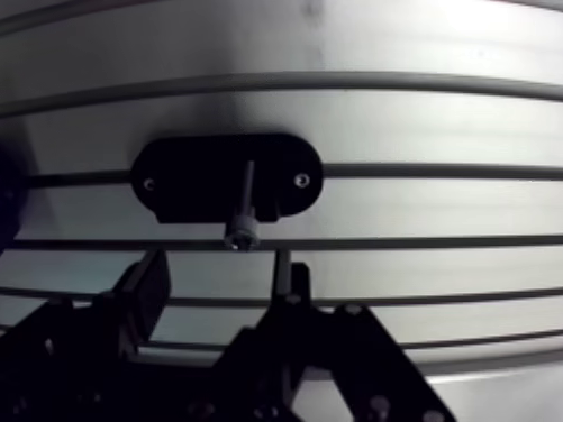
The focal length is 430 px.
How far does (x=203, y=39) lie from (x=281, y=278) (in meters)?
0.120

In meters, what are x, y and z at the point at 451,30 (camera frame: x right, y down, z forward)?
(0.080, -0.087, 0.181)

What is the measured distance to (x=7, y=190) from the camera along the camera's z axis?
0.233 meters

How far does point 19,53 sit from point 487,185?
275 mm

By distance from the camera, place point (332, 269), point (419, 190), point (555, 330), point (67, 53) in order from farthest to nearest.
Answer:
point (555, 330) → point (332, 269) → point (419, 190) → point (67, 53)

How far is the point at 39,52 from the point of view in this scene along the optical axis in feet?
0.641

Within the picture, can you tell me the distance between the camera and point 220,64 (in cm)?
19.8

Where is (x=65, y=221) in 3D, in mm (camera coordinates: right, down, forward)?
(-142, 6, 258)

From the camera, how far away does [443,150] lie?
0.709 ft

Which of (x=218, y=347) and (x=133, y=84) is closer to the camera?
(x=133, y=84)

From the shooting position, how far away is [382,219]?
243 mm

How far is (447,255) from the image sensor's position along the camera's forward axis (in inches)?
10.06

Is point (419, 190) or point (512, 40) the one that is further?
point (419, 190)

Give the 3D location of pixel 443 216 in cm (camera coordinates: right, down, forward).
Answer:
(9.4, 0.3, 24.0)

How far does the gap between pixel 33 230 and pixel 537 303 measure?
1.212ft

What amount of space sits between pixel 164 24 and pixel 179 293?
17.6 centimetres

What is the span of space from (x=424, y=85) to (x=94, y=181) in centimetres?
19.5

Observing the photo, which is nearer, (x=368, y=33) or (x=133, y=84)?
(x=368, y=33)

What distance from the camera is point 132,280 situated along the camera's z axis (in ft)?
0.479

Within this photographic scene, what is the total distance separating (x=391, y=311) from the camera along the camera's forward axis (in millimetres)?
285

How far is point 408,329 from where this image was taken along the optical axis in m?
0.295

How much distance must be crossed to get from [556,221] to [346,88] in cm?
16.3

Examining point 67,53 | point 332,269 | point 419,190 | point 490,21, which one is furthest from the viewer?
point 332,269
